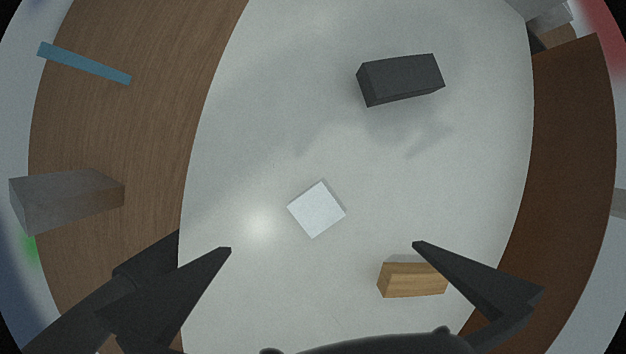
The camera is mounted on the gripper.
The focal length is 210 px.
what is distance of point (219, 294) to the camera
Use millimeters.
250 mm
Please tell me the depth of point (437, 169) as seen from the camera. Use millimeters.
239 mm
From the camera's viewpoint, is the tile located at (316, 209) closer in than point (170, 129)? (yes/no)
yes
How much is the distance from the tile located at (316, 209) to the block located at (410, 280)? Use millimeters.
146 mm
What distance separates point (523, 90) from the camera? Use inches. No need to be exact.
9 in
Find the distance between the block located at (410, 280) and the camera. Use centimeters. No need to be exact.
22 cm
